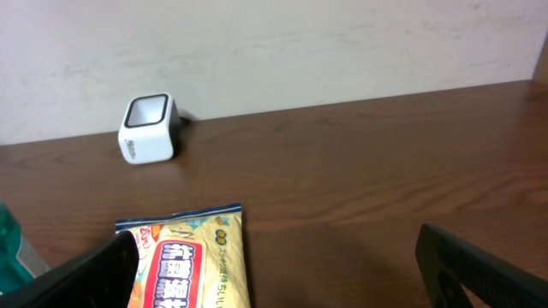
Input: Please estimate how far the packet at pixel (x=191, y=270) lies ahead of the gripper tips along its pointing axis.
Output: 9.9cm
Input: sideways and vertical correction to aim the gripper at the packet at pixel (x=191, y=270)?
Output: left by 6.8cm and down by 11.7cm
